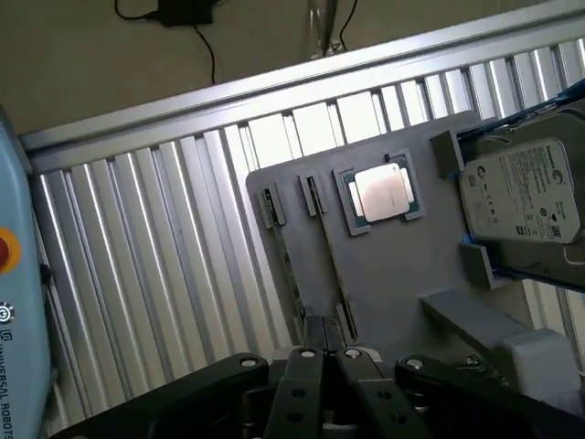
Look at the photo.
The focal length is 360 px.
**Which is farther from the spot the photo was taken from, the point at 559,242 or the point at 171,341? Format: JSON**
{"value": "point at 171,341"}

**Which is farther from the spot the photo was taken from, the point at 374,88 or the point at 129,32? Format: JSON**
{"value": "point at 129,32"}

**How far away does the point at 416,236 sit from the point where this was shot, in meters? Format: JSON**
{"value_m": 0.309}

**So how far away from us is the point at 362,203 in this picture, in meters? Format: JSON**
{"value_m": 0.294}

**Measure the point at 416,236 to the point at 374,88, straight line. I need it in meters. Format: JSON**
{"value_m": 0.134}

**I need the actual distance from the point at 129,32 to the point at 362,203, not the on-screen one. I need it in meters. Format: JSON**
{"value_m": 1.175}

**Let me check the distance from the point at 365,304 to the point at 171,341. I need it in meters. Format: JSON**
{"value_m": 0.174}

